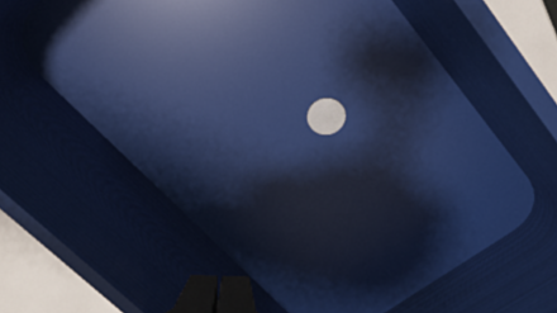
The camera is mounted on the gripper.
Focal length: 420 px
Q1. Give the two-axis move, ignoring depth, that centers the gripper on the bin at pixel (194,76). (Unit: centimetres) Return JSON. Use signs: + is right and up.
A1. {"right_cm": -2.4, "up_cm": 3.8}

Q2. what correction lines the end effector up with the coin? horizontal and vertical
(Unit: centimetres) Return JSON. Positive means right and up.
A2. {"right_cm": 4.4, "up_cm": 1.8}

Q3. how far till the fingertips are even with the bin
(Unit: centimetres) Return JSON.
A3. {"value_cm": 11.9}

